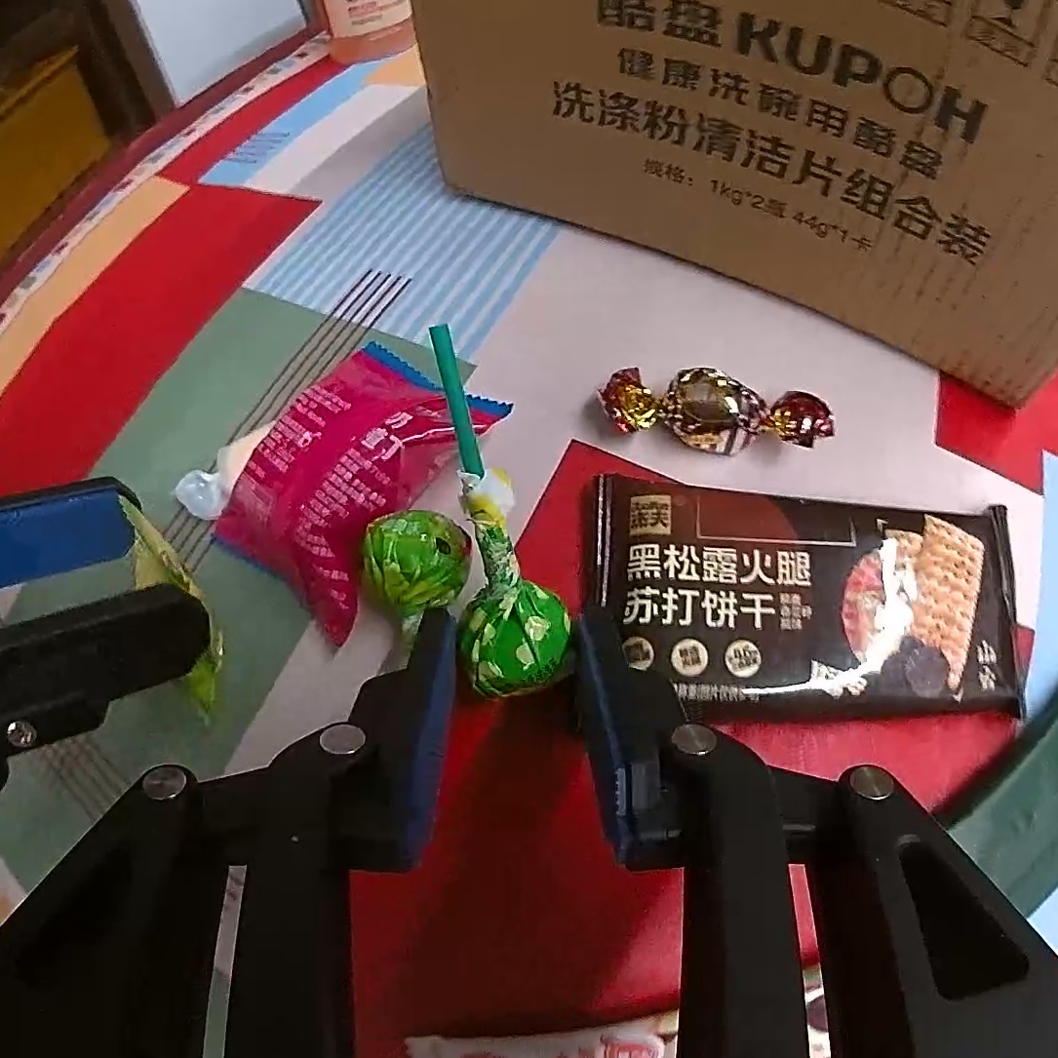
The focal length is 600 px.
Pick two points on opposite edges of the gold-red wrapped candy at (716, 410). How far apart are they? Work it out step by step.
True size: about 2.2 cm
Opposite edges: (706, 453), (726, 373)
Apparent size = sqrt((726 - 706)^2 + (453 - 373)^2) = 82 px
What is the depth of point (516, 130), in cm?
17.8
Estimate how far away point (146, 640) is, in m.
0.078
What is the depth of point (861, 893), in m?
0.048
